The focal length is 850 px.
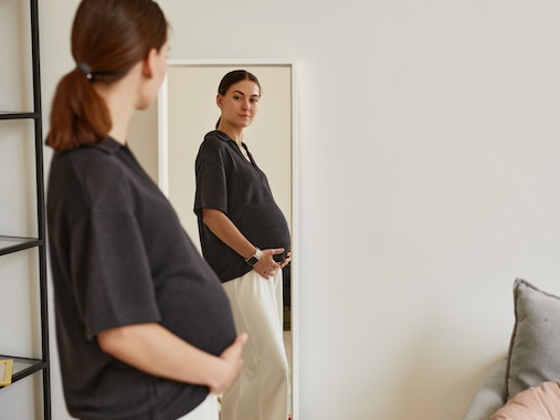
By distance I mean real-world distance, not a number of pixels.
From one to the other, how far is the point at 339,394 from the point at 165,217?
1.39 meters

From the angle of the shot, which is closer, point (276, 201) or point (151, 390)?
point (151, 390)

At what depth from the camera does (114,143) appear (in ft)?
4.68

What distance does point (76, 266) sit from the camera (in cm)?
134

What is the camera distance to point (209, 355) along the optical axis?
1458 mm

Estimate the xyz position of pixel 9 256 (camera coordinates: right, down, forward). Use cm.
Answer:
(-92, 16, 291)

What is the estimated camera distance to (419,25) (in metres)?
2.42

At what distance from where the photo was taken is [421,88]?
244cm

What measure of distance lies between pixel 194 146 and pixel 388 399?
0.98 metres

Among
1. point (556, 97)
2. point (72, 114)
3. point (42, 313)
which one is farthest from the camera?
point (42, 313)

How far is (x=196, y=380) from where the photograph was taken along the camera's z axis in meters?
1.45

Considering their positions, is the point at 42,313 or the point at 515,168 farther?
the point at 42,313

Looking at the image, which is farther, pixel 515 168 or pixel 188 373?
pixel 515 168

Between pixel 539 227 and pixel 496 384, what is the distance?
0.46 metres

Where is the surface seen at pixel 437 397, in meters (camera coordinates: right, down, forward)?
(0.47, 0.56, 2.53)

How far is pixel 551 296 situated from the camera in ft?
7.31

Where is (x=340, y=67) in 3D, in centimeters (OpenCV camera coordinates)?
(18, -42, 251)

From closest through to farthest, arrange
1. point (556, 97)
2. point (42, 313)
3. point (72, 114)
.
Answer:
point (72, 114)
point (556, 97)
point (42, 313)

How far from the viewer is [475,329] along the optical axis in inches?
96.8

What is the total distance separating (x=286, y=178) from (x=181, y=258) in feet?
3.83

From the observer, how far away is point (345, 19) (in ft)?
8.16

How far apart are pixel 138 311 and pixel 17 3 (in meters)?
1.78

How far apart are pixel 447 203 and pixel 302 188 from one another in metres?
0.44
